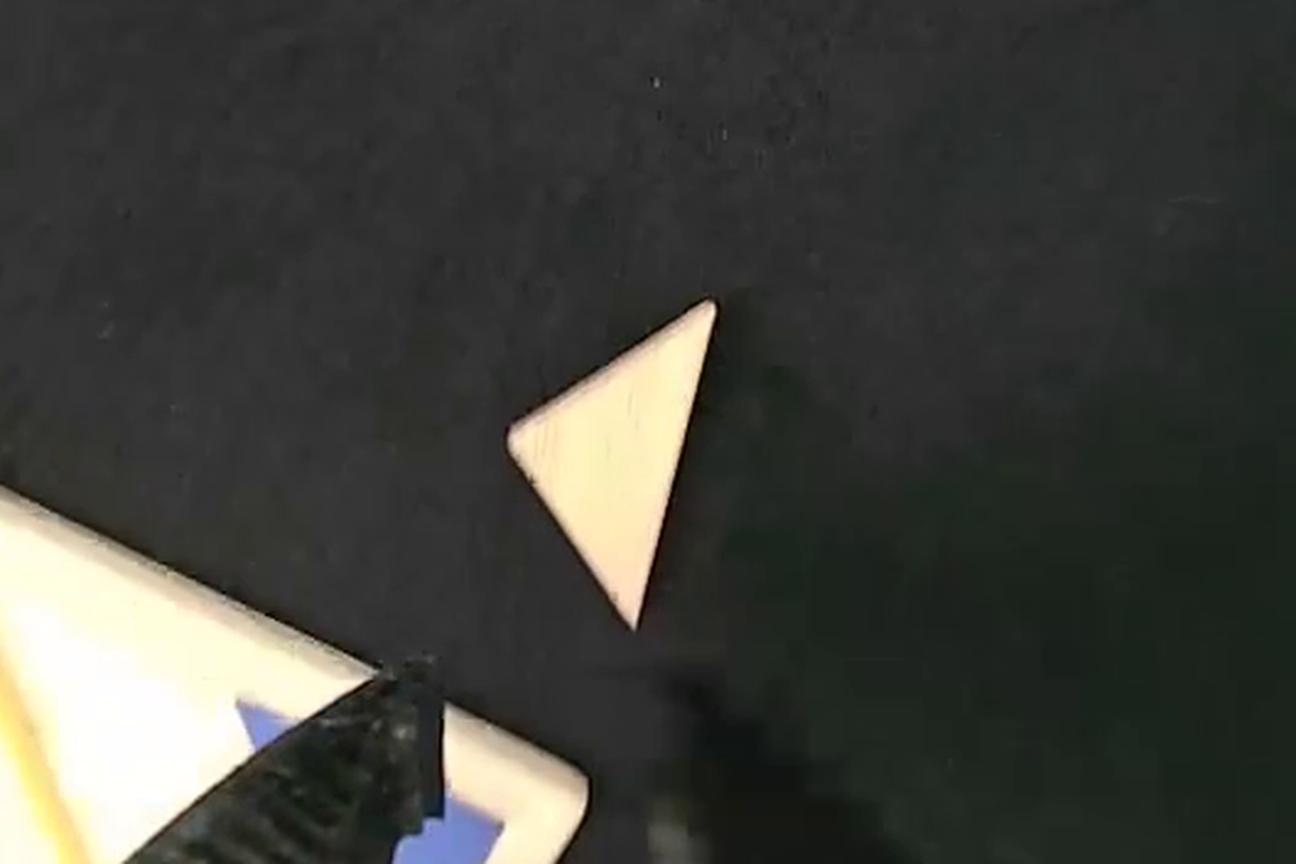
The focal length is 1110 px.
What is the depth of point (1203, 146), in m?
0.161
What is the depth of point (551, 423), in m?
0.160
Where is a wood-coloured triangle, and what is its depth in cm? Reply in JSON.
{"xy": [617, 452], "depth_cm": 16.1}
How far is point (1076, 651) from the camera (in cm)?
18.2
